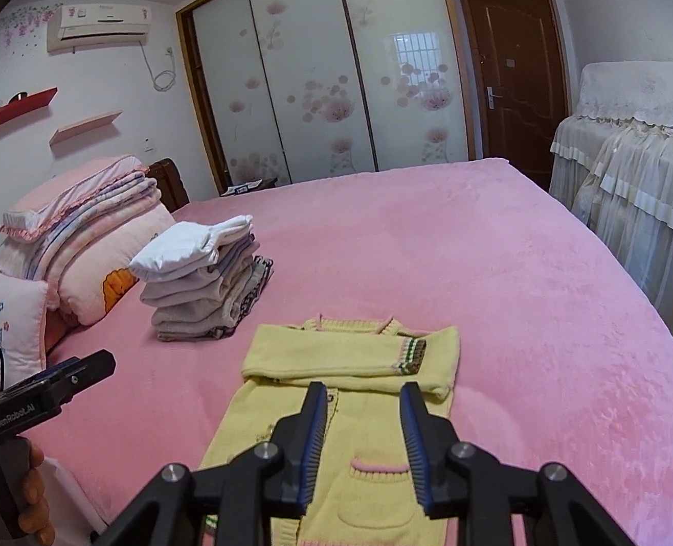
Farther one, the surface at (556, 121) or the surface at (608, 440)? The surface at (556, 121)
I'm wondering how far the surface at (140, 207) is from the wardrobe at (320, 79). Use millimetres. 1672 mm
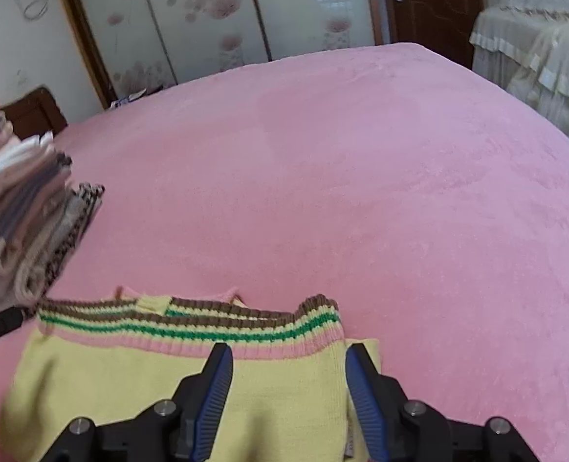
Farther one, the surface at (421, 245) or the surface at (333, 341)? The surface at (421, 245)
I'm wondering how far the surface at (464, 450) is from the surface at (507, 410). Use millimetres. 130 mm
